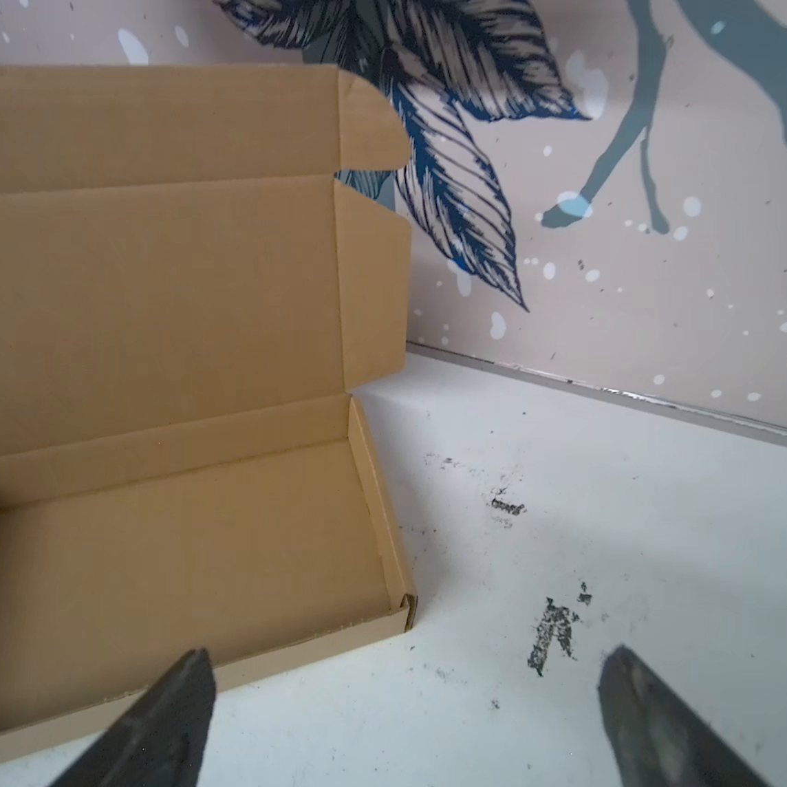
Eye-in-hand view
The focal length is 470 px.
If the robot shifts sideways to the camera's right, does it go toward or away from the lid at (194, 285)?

away from

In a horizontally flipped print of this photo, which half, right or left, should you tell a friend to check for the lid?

right

